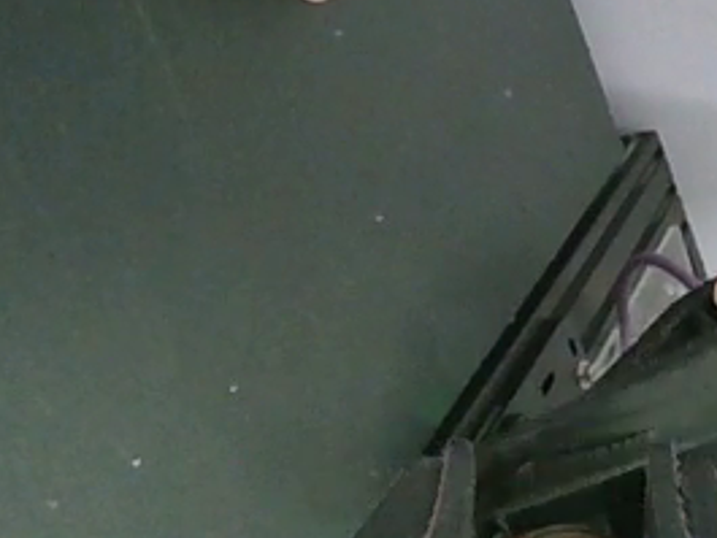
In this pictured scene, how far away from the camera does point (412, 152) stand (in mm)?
484

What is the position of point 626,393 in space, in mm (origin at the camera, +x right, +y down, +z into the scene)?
(26, 12, 100)

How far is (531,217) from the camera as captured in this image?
0.566 meters

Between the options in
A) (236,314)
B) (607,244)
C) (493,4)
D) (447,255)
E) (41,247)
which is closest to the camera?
(41,247)

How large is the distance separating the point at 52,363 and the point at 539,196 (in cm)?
31.3

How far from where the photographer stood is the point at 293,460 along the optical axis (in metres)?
0.403

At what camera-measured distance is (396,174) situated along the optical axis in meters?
0.472

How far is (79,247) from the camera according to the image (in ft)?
1.117

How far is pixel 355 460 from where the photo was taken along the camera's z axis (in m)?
0.430

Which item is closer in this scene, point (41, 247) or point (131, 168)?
point (41, 247)

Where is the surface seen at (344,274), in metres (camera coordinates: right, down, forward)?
(-0.004, 0.001, 0.437)

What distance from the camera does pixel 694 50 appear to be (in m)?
0.670

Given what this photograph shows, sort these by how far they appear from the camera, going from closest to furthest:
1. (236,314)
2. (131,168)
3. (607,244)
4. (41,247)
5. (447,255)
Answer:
(41,247) → (131,168) → (236,314) → (447,255) → (607,244)

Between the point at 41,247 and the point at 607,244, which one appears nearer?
the point at 41,247

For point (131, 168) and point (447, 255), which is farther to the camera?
point (447, 255)

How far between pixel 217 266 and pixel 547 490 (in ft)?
0.959

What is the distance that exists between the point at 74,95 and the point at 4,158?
0.107 feet

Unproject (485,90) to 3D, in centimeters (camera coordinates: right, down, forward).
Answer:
(6.6, -9.2, 54.2)

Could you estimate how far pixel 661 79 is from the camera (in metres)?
0.692

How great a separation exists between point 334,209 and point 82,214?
0.119m

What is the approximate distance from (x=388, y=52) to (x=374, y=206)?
0.240ft

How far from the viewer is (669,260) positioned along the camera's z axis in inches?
27.13
